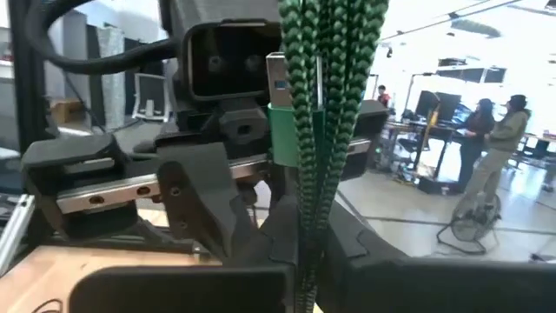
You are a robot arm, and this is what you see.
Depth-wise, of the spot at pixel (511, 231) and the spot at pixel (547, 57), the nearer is the spot at pixel (511, 231).
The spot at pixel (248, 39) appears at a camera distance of 131 mm.
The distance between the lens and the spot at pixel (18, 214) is 503 mm.
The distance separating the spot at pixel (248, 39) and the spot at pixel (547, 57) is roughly 5695 mm.
